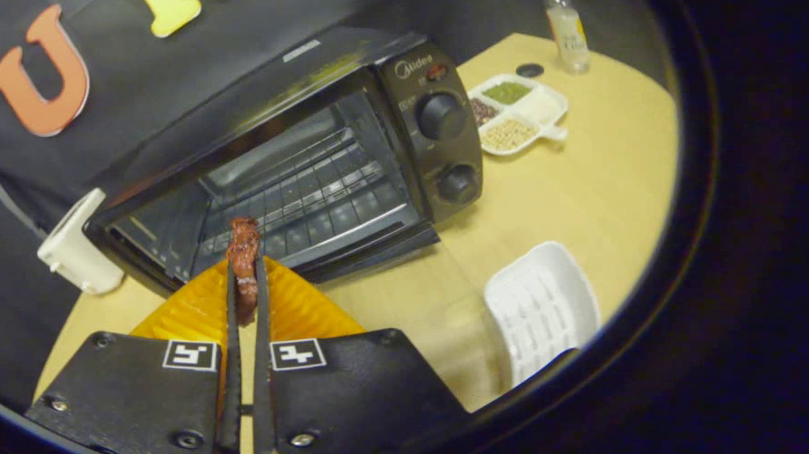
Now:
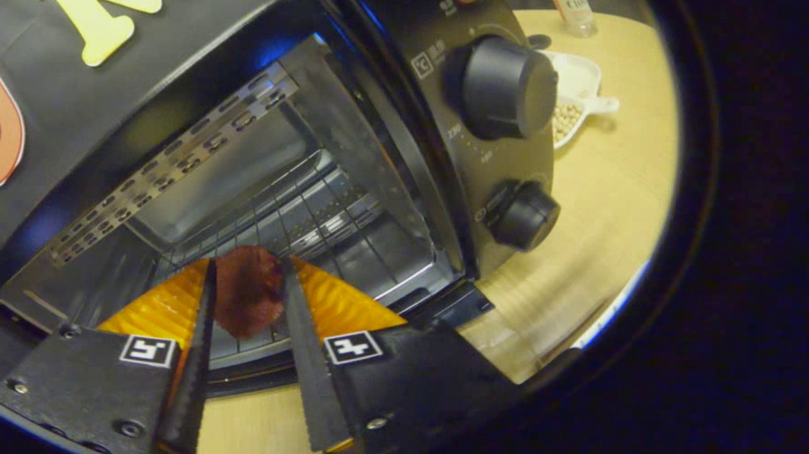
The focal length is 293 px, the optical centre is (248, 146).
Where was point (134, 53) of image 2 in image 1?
[199, 29]
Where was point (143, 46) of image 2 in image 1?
[208, 25]
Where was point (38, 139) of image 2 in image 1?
[101, 94]
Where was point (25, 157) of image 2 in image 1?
[86, 109]
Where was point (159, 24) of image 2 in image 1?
[223, 8]
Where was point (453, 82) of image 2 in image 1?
[418, 111]
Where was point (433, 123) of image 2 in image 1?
[406, 131]
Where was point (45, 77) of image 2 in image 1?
[114, 41]
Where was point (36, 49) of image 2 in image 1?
[105, 16]
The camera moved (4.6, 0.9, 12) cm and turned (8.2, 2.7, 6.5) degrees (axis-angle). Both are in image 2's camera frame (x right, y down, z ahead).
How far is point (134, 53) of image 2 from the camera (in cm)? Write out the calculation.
Same point in image 1: (199, 29)
Lens distortion: too large to triangulate
Depth ≈ 45.0 cm
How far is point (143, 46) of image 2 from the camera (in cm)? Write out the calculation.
Same point in image 1: (208, 25)
Lens distortion: too large to triangulate
Depth ≈ 44.9 cm
